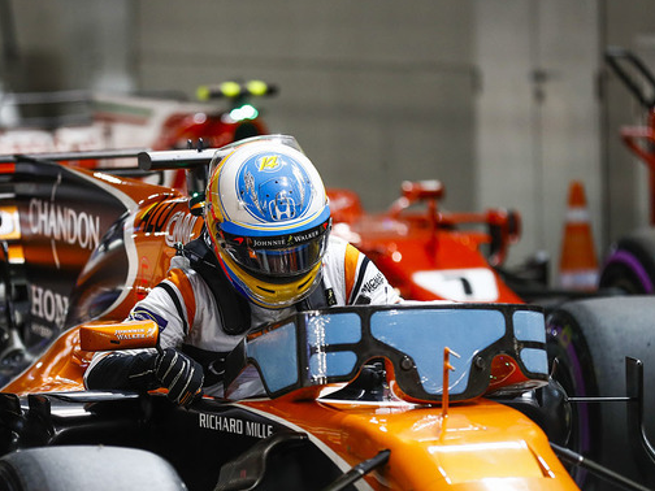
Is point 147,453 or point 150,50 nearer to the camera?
point 147,453

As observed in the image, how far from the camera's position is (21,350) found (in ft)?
35.6

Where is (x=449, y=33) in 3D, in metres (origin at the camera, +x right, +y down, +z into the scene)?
(1.29, -2.25, 30.49)

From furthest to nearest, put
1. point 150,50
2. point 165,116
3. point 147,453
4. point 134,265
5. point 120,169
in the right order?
point 150,50 → point 165,116 → point 120,169 → point 134,265 → point 147,453

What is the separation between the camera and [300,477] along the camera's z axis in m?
7.23

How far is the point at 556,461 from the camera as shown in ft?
21.1

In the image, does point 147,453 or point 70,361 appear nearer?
point 147,453

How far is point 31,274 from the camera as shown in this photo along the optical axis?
11648mm

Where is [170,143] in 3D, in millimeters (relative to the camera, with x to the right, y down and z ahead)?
(-1126, -734, 20649)

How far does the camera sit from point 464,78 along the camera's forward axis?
3050 cm

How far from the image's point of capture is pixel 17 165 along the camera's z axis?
11760 mm

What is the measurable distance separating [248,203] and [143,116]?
575 inches

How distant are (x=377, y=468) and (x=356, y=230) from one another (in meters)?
10.8

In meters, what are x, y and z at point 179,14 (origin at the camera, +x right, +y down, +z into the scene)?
(-1.45, -2.27, 28.25)

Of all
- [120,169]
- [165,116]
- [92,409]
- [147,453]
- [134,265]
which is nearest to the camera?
[147,453]

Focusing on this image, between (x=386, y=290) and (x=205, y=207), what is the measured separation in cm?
76

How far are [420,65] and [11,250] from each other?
1826 cm

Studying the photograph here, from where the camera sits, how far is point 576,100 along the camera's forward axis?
30519 millimetres

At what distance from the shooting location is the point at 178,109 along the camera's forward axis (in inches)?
865

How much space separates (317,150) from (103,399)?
21928mm

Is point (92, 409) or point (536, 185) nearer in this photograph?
point (92, 409)

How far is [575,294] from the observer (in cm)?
1704

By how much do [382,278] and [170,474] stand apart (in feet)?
8.70
